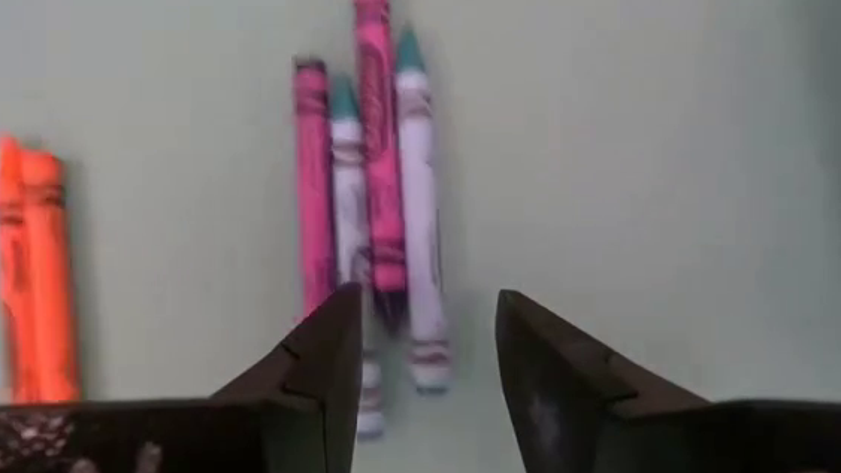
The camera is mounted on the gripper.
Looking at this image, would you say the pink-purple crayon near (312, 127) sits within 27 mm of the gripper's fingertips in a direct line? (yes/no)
no
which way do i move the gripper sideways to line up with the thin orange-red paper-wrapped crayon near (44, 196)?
left
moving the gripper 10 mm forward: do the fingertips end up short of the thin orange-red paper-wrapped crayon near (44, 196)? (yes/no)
yes
